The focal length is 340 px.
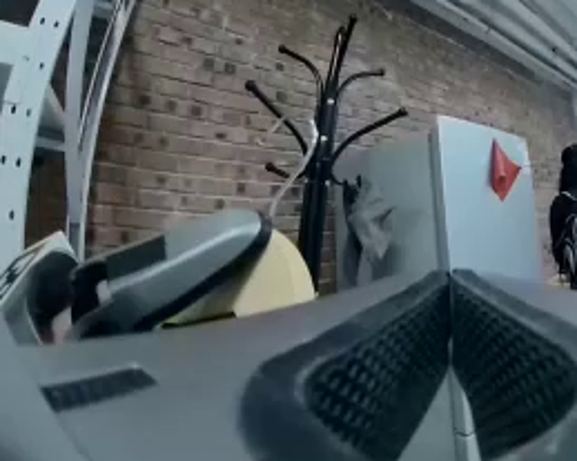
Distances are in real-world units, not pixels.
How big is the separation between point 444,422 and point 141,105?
1231 millimetres

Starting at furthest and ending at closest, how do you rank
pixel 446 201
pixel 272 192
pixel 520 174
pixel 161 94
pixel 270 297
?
pixel 272 192 > pixel 161 94 > pixel 520 174 > pixel 446 201 > pixel 270 297

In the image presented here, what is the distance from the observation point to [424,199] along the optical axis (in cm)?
87.4

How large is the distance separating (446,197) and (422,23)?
1413 millimetres

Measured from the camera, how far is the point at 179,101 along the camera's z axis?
1164mm

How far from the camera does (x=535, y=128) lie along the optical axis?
2119 mm

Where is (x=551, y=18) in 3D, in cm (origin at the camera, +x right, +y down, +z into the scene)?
(203.5, -165.6, 177.0)

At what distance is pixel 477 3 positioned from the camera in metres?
1.420

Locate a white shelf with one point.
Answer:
(70,25)

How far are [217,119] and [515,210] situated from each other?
3.484 feet

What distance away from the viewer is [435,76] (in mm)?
1648

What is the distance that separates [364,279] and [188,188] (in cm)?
65.8

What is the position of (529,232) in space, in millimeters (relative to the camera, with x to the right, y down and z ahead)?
(765, 57, 948)

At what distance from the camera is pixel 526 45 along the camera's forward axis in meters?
1.726

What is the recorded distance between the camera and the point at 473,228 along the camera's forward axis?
32.99 inches

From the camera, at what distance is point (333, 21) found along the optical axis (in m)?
1.382

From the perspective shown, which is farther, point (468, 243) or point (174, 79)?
point (174, 79)

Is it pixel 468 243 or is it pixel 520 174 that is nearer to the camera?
pixel 468 243
